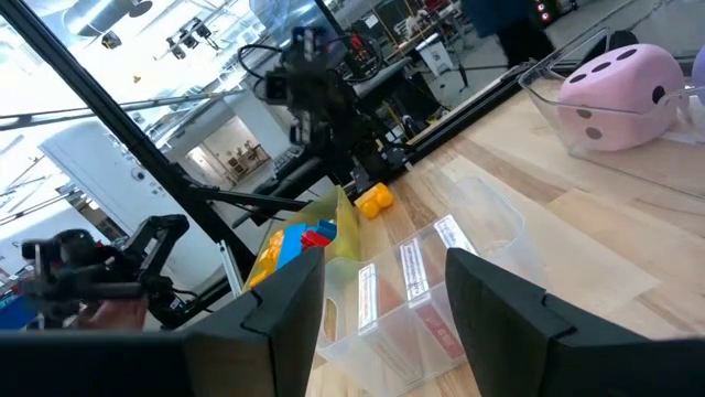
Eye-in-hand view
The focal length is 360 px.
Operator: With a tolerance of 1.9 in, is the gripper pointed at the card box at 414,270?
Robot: No.
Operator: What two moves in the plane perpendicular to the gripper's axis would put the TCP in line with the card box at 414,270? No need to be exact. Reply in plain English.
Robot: You'd move 2 in right and 4 in down.
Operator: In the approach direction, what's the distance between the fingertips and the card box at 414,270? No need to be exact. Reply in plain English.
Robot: 7 in or so.
